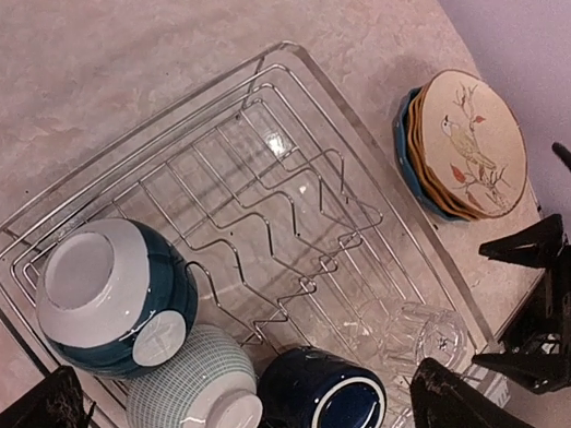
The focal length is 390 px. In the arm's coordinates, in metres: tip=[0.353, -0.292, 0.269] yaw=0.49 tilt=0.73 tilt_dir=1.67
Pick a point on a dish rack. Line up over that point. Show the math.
Dish rack: at (292, 218)
Where the gripper would land: (171, 328)
Error right in the image ~ 0.142 m
Error up in the image ~ 0.090 m
Image right, in the arm's axes = (cos(yaw), sin(yaw)) = (cos(0.49), sin(0.49)) = (0.882, 0.471)
Image up, in the arm's axes = (-sin(yaw), cos(yaw)) = (-0.471, 0.882)
Move = error right * image right + error up * image up = 0.142 * (0.882, 0.471) + 0.090 * (-0.471, 0.882) = (0.083, 0.146) m
Goal = tip + move = (0.353, -0.292) + (0.083, 0.146) = (0.436, -0.146) m
Length of the move = sqrt(0.083**2 + 0.146**2) = 0.168 m
Lined up before moving (within 0.02 m)? 0.168 >= 0.02, so no
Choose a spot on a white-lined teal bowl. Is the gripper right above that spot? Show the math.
White-lined teal bowl: at (117, 289)
Where the gripper would land: (171, 328)
Error right in the image ~ -0.033 m
Error up in the image ~ 0.023 m
Image right, in the arm's axes = (cos(yaw), sin(yaw)) = (cos(0.49), sin(0.49)) = (0.882, 0.471)
Image up, in the arm's axes = (-sin(yaw), cos(yaw)) = (-0.471, 0.882)
Move = error right * image right + error up * image up = -0.033 * (0.882, 0.471) + 0.023 * (-0.471, 0.882) = (-0.040, 0.005) m
Goal = tip + move = (0.353, -0.292) + (-0.040, 0.005) = (0.313, -0.287) m
Length of the move = sqrt((-0.040)**2 + 0.005**2) = 0.040 m
Lined up (within 0.02 m)? 0.040 >= 0.02, so no
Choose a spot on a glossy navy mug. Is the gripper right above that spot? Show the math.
Glossy navy mug: at (323, 403)
Where the gripper would land: (171, 328)
Error right in the image ~ 0.109 m
Error up in the image ~ -0.067 m
Image right, in the arm's axes = (cos(yaw), sin(yaw)) = (cos(0.49), sin(0.49)) = (0.882, 0.471)
Image up, in the arm's axes = (-sin(yaw), cos(yaw)) = (-0.471, 0.882)
Move = error right * image right + error up * image up = 0.109 * (0.882, 0.471) + (-0.067) * (-0.471, 0.882) = (0.128, -0.008) m
Goal = tip + move = (0.353, -0.292) + (0.128, -0.008) = (0.481, -0.300) m
Length of the move = sqrt(0.128**2 + (-0.008)**2) = 0.128 m
Lined up (within 0.02 m)? 0.128 >= 0.02, so no
